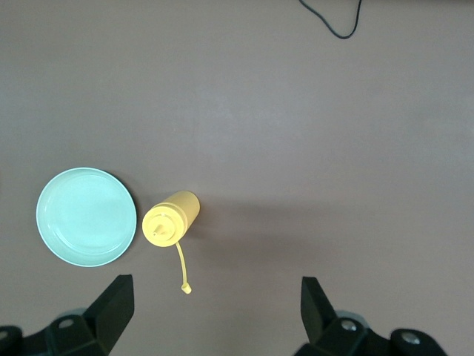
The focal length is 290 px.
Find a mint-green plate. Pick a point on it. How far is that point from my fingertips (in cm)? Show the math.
Where the fingertips would meet: pixel (220, 283), depth ≈ 16.4 cm
Mint-green plate: pixel (86, 217), depth ≈ 57.7 cm
Forward = object depth - fingertip depth = 57.7 - 16.4 = 41.3 cm
Right of the fingertips ≈ -29.8 cm
Down from the fingertips ≈ 1.8 cm
Total distance = √(forward² + right² + down²) = √(41.3² + (-29.8)² + 1.8²) = 51.0 cm
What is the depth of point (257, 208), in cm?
57.9
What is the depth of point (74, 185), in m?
0.569
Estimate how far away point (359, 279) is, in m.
0.590
